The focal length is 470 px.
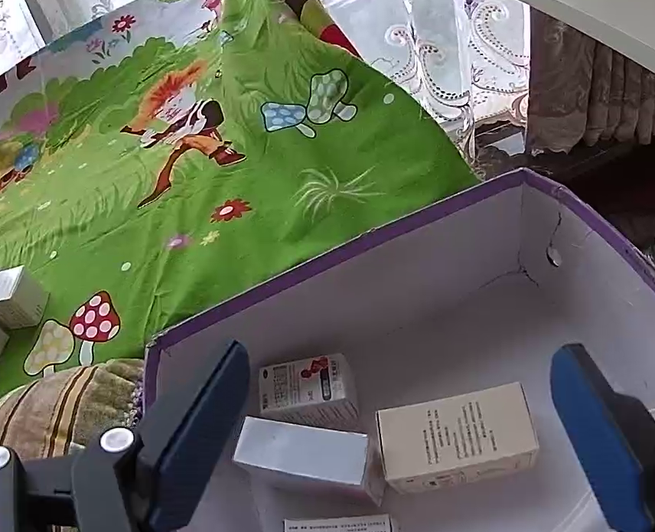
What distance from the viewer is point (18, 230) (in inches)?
19.61

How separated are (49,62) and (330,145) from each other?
23.41 inches

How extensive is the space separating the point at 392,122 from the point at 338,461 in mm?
257

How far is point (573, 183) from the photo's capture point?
1024 mm

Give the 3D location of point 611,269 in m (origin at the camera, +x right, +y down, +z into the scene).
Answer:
(0.182, 0.006, 0.266)

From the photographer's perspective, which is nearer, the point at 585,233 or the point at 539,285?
the point at 585,233

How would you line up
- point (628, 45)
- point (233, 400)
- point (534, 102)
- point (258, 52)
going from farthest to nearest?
point (534, 102)
point (258, 52)
point (628, 45)
point (233, 400)

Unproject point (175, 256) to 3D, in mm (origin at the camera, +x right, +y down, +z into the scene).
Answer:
(-123, -5, 367)

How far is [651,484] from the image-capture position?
0.060m

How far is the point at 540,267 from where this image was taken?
358mm

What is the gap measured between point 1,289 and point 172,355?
19.7 cm

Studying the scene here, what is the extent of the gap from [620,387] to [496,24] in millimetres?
840

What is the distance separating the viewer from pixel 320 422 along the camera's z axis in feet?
1.128

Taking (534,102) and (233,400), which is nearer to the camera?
(233,400)

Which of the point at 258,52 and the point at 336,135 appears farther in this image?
the point at 258,52

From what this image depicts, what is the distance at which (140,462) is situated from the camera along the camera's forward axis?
76mm

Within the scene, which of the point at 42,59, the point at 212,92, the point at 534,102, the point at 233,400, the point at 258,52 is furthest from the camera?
the point at 534,102

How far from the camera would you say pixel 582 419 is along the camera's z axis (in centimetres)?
8.7

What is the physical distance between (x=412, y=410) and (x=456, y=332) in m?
0.103

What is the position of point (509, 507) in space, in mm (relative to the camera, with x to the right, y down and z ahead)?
(115, 166, 271)

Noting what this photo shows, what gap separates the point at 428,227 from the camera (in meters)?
0.319

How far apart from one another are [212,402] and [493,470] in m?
0.231

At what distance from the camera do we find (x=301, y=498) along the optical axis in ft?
1.031
